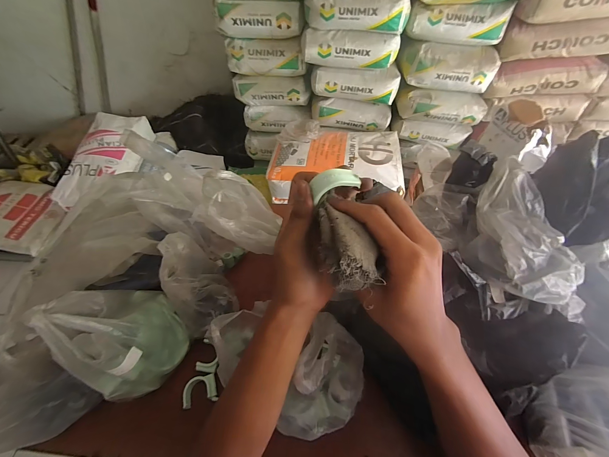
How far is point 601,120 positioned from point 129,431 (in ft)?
6.187

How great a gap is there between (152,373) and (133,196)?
26.3 centimetres

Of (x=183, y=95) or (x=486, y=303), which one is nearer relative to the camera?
(x=486, y=303)

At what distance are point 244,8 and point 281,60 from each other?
0.207 meters

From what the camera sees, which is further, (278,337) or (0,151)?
(0,151)

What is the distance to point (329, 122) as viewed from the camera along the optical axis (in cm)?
119.2

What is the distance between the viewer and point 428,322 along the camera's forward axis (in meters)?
0.205

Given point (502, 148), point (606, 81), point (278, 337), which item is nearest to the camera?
point (278, 337)

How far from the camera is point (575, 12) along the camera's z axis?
846 mm

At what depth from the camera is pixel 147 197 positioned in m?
0.416

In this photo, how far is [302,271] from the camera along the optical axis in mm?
213

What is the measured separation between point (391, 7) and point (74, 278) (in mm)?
1112

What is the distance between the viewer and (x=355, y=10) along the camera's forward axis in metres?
0.862

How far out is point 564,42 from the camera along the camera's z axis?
0.910 metres

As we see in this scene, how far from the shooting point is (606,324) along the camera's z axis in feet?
1.105

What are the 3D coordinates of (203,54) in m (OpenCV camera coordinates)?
(-0.597, -1.030, 1.531)

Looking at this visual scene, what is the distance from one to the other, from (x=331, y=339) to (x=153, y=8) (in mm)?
2083

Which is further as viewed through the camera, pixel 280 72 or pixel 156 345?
pixel 280 72

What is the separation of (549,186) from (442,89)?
857 mm

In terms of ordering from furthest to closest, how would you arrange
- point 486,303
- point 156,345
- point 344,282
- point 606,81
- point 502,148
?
point 606,81
point 502,148
point 156,345
point 486,303
point 344,282

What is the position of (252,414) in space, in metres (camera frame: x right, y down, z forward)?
(-0.056, 0.200, 0.279)

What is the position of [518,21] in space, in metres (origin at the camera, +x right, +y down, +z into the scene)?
(0.752, -0.728, 0.909)

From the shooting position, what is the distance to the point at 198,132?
1451 mm
